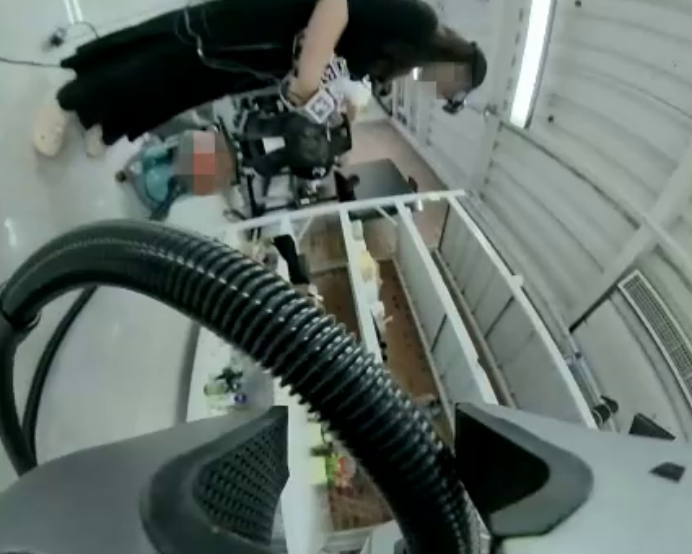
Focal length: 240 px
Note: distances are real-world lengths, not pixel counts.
Input: Between the spot at [437, 196] and the spot at [567, 292], what's the distance? Roughly is fine. Use a full sentence.
Output: The distance of the spot at [437, 196] from the spot at [567, 292] is about 1.5 meters.
Input: What's the distance from my viewpoint to the spot at [261, 232]? Roughly is fine. Use a full sentence.
Output: Seen from the camera, the spot at [261, 232] lies at a depth of 1.9 meters.
Input: quick q: the spot at [596, 312] farther from cam than the spot at [202, 157]? True or false?
Output: true
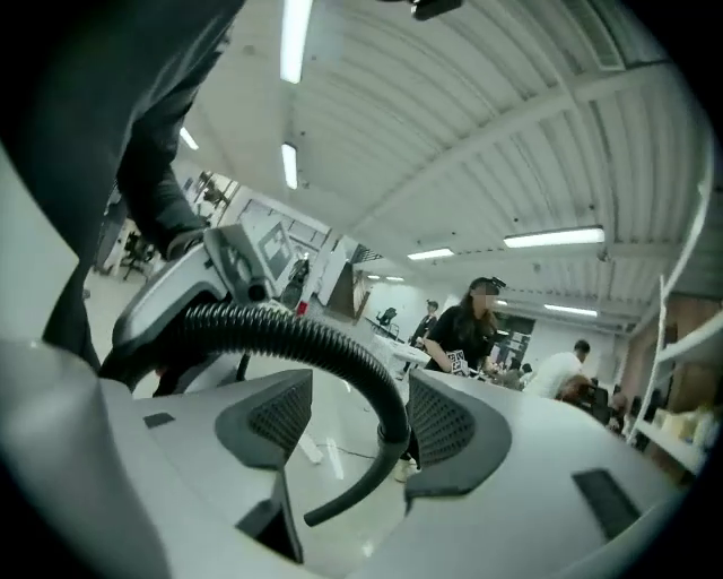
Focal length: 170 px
Input: Between the spot at [316, 399] and the spot at [328, 129], what's the distance? Roughly is fine. Use a full sentence.
Output: The distance of the spot at [316, 399] from the spot at [328, 129] is about 3.3 meters.
Input: What's the distance from my viewpoint to the spot at [503, 193]? Roughly is fine. Use a full sentence.
Output: Seen from the camera, the spot at [503, 193] lies at a depth of 1.6 meters.
Input: quick q: the spot at [400, 334] farther from cam than the spot at [316, 399]? True or false?
Output: true
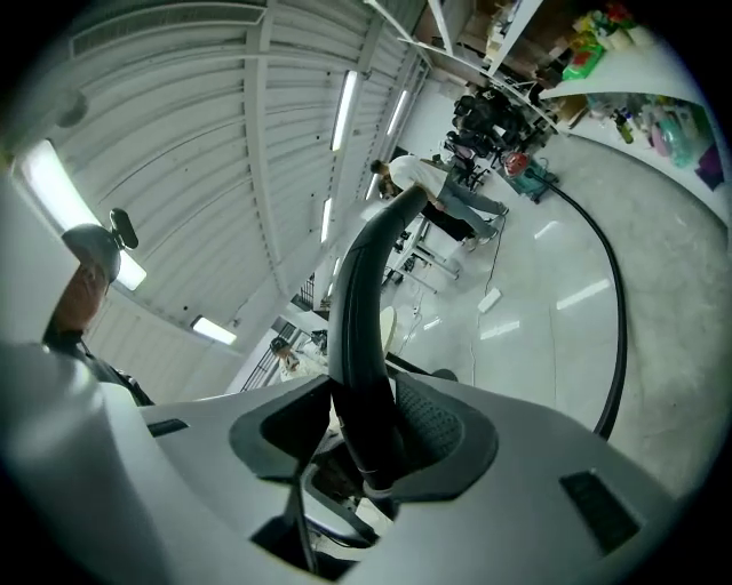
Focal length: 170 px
Input: Between the spot at [487, 296] and the spot at [312, 138], what's the distance? Roughly is fine. Use a full sentence.
Output: The distance of the spot at [487, 296] from the spot at [312, 138] is about 3.3 meters.
Input: What's the distance from my viewpoint to the spot at [256, 288]? Roughly is fine. Use a full sentence.
Output: Seen from the camera, the spot at [256, 288] lies at a depth of 3.3 meters.
Input: quick q: the spot at [231, 214] farther from cam than the spot at [445, 142]? True or false?
Output: false
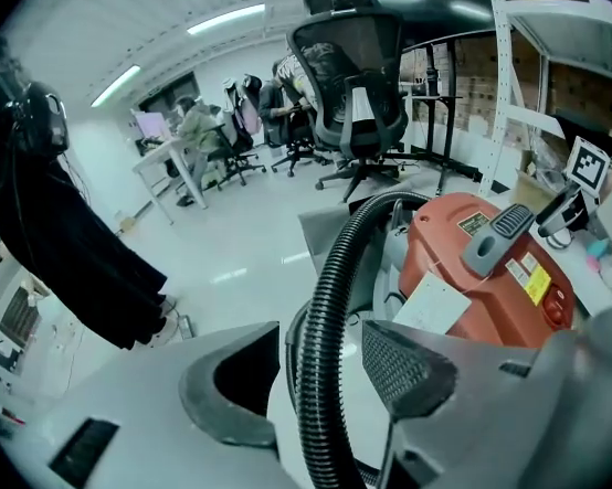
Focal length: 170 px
Input: Between the spot at [478, 255] and the spot at [211, 179], what's the distance? Roughly is fine. Use a full sentence.
Output: The distance of the spot at [478, 255] from the spot at [211, 179] is about 3.1 meters.
Input: What's the distance from my viewpoint to the spot at [251, 284]? Roughly is fine. Use a full sentence.
Output: Seen from the camera, the spot at [251, 284] lies at a depth of 0.8 meters.
Input: quick q: the spot at [286, 220] farther from cam than the spot at [478, 255]? True or false?
Output: true
